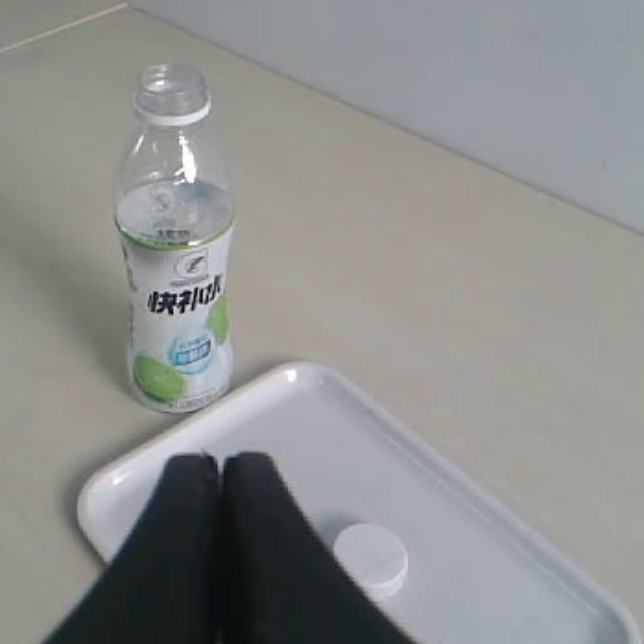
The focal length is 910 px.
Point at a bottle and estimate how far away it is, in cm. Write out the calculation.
Location: (174, 207)
Edge pixels: (120, 238), (229, 238)
Apparent size = 229 - 120 = 109 px
Real size ≈ 5.6 cm
Depth = focal length * real size / apparent size = 910 * 5.6 / 109 = 46.8 cm
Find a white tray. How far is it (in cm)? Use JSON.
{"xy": [491, 598], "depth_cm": 47.0}
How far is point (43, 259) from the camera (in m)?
0.694
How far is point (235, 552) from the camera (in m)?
0.093
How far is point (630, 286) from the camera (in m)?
0.652
